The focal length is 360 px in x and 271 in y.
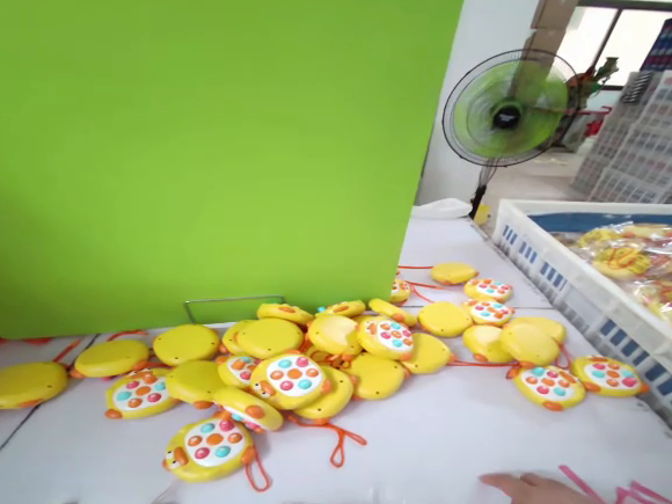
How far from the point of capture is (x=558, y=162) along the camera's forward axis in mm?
5084

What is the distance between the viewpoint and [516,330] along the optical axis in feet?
1.65

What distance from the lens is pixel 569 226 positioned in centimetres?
97.7

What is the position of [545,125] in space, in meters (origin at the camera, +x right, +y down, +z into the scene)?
(0.850, -0.653, 1.631)

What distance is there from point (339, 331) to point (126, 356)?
0.958 feet

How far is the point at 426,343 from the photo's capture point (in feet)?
1.64

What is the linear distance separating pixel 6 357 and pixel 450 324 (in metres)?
0.68

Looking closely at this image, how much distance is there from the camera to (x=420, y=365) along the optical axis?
476mm

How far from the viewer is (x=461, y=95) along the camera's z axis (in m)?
1.59

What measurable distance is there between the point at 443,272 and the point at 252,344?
1.489 ft

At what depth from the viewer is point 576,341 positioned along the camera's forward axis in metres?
0.57

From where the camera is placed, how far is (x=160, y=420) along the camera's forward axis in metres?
0.39

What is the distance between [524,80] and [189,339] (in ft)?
5.42

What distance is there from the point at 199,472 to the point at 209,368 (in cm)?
15.3

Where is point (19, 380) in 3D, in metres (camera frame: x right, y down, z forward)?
(-0.389, 0.210, 0.423)

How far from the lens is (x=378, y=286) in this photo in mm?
588

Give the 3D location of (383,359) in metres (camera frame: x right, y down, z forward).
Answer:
(0.064, 0.194, 0.463)
